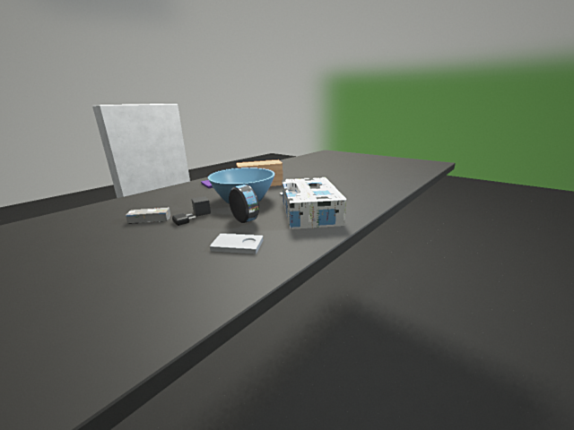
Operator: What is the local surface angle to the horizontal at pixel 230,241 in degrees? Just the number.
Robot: 0
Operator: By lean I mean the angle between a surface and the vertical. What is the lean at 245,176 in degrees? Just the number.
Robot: 26
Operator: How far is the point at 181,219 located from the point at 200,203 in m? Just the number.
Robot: 0.068
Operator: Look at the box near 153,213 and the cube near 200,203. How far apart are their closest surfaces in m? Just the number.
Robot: 0.055
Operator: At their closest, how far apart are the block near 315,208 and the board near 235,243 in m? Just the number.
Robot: 0.076
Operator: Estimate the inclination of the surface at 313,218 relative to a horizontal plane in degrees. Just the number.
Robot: 90
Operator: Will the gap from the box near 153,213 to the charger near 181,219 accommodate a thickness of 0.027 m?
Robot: no
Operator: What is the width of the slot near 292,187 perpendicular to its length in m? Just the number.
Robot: 0.029
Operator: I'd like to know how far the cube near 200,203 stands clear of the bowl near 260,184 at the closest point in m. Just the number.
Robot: 0.034
